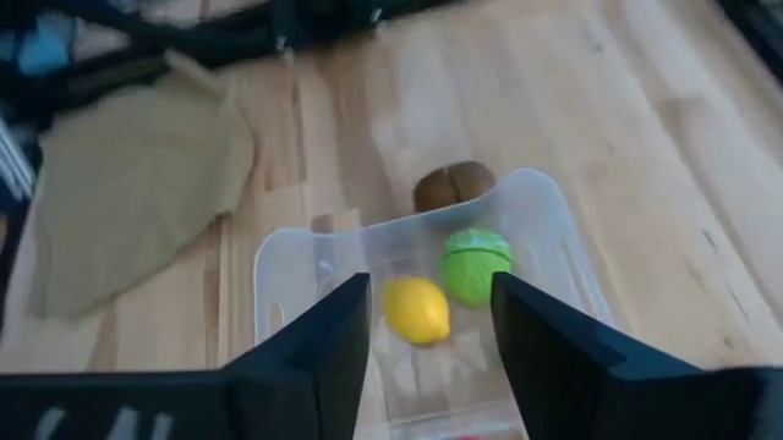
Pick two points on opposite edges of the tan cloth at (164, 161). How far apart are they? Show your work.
True size ≈ 26.0 cm
Endpoints: (22, 247), (241, 115)
Size in the image = √((241 - 22)² + (247 - 115)²) = 256 px
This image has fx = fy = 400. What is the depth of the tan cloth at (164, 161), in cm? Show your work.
Distance = focal length × true size / size in the image = 400 × 26.0 / 256 = 40.6 cm
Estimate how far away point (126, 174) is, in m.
0.407
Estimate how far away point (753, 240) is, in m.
0.281
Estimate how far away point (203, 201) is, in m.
0.369
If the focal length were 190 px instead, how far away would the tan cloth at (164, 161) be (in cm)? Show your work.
Distance = focal length × true size / size in the image = 190 × 26.0 / 256 = 19.3 cm
